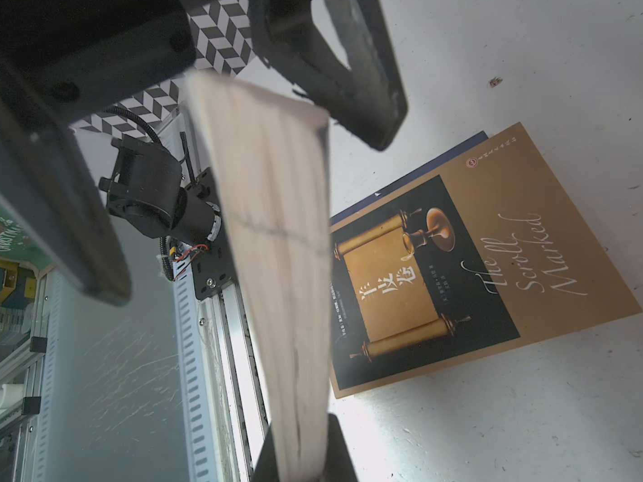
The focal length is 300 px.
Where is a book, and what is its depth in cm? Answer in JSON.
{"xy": [472, 265], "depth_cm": 25.3}
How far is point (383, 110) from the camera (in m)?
0.079
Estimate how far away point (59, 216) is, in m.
0.064
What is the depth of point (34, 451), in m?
0.509
